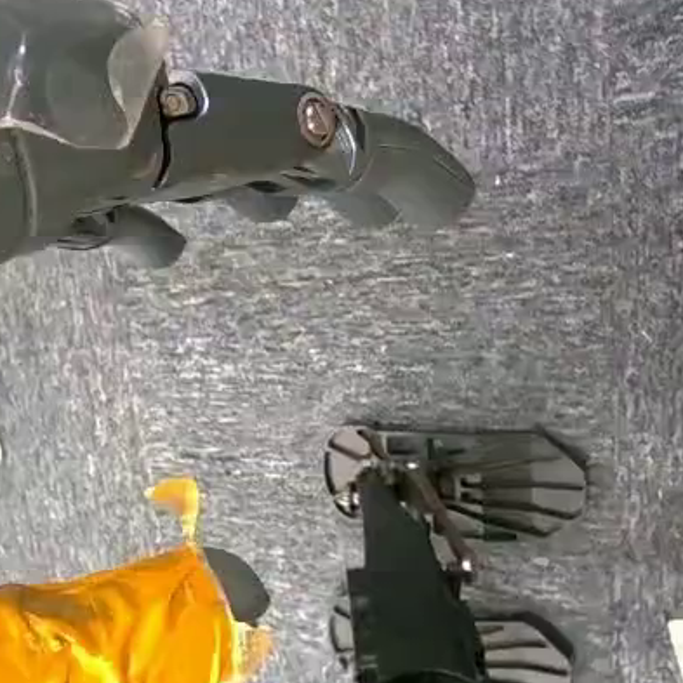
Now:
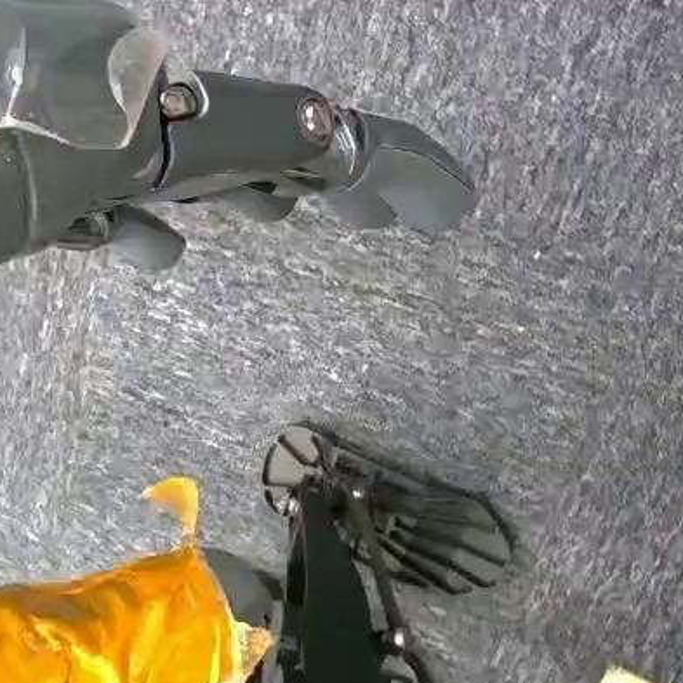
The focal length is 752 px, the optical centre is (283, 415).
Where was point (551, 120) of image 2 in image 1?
[462, 58]
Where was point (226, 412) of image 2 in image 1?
[277, 441]
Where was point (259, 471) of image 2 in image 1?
[324, 485]
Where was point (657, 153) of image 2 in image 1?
[569, 44]
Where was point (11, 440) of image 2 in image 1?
[100, 539]
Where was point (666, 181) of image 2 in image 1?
[587, 65]
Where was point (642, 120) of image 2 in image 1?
[542, 22]
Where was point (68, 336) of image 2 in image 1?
[120, 424]
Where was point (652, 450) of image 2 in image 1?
[682, 320]
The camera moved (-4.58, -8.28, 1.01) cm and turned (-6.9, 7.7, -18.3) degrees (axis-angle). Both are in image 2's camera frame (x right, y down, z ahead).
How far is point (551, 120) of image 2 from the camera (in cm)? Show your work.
Match in image 1: (462, 58)
Lens distortion: small
Corrected for the turn = (462, 58) rotated by (6.9, -7.7, 18.3) degrees = (487, 18)
Disparity in y = 18 - 120 = -102 px
Pixels from centre = 18 - 415 = -397 px
Depth = (focal length × move down - pixels from centre × move ahead) / disparity = (752 × (-8.28) - (-397) × 1.01) / (-102) = (-6226.56 - (-400.97)) / (-102) = -5825.59 / (-102) = 57.1 cm
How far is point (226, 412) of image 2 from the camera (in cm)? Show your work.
Match in image 1: (277, 441)
Lens distortion: small
Corrected for the turn = (277, 441) rotated by (6.9, -7.7, 18.3) degrees = (183, 332)
Disparity in y = 332 - 412 = -80 px
Pixels from centre = 332 - 415 = -83 px
Depth = (focal length × move down - pixels from centre × move ahead) / disparity = (752 × (-8.28) - (-83) × 1.01) / (-80) = (-6226.56 - (-83.83)) / (-80) = -6142.73 / (-80) = 76.8 cm
